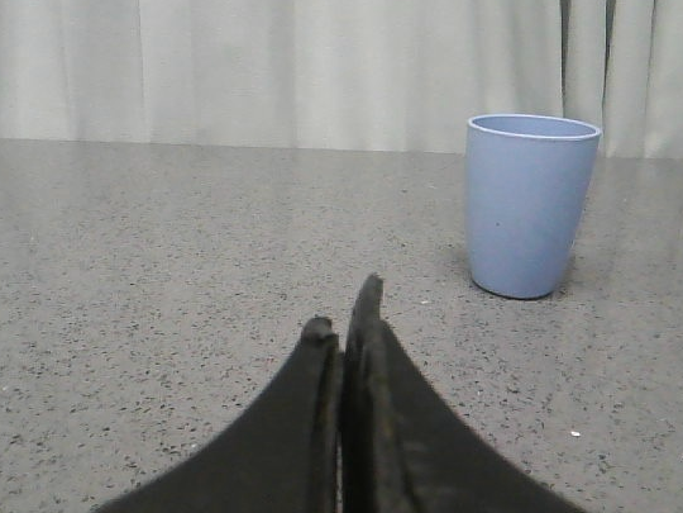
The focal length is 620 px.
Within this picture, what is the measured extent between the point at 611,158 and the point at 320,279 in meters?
0.545

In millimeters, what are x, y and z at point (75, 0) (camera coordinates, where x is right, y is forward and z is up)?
(-301, 698, 289)

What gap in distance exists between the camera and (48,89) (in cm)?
73.9

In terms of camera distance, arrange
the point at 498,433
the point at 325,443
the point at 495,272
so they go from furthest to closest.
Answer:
the point at 495,272
the point at 498,433
the point at 325,443

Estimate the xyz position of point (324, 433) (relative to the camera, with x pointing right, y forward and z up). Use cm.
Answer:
(-0.2, 8.2, -2.3)

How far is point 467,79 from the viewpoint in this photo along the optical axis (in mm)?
754

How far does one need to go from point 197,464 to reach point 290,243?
1.324 feet

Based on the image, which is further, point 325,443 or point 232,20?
point 232,20

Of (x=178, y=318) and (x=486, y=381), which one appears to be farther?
(x=178, y=318)

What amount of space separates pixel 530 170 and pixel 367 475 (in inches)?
11.68

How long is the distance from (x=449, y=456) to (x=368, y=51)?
714mm

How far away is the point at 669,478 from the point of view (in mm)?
246

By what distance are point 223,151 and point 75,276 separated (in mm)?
379

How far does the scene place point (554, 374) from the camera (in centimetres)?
31.4

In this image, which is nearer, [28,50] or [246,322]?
[246,322]

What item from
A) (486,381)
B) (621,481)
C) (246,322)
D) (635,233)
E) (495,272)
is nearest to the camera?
(621,481)

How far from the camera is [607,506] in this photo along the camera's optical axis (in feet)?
0.762

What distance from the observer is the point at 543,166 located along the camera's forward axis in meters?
0.346

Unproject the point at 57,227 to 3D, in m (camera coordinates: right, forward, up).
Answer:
(-0.221, 0.490, 0.023)

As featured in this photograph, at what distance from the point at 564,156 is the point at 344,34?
1.483 feet

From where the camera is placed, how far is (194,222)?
51.3 centimetres

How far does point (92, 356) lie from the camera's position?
0.317 meters

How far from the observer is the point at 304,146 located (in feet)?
2.565
